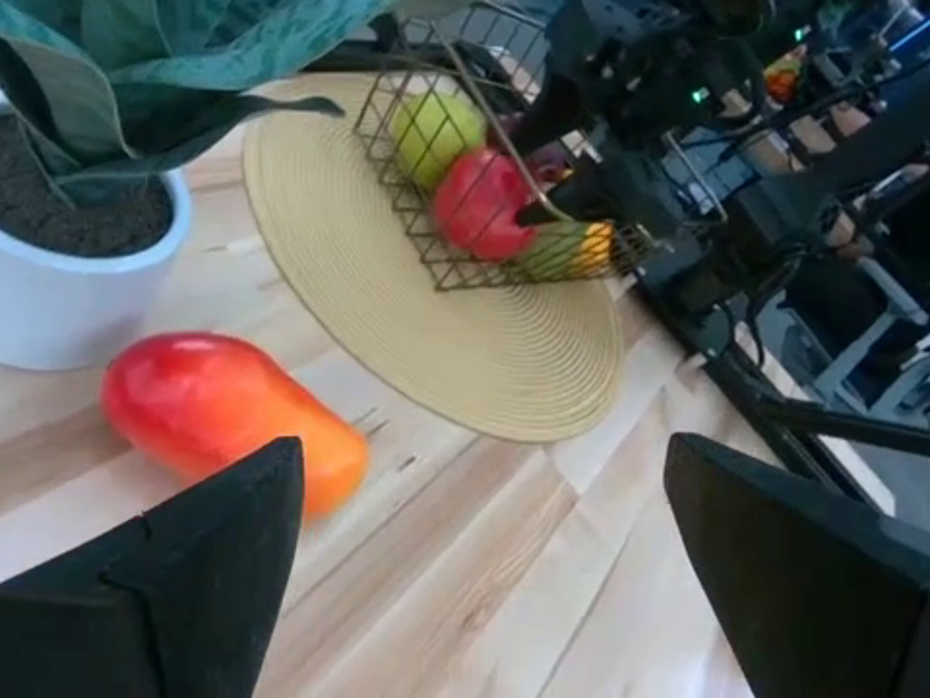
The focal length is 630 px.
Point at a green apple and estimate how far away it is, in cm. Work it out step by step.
Pixel: (436, 125)
Endpoints: (398, 162), (466, 100)
Size in pixels = √((466 - 398)² + (162 - 100)²) = 92 px
Real size ≈ 7.2 cm
Distance from the camera = focal length × real size / size in pixels = 630 × 7.2 / 92 = 49.3 cm
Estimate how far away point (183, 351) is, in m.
0.26
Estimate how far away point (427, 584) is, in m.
0.33
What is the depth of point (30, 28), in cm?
12.9
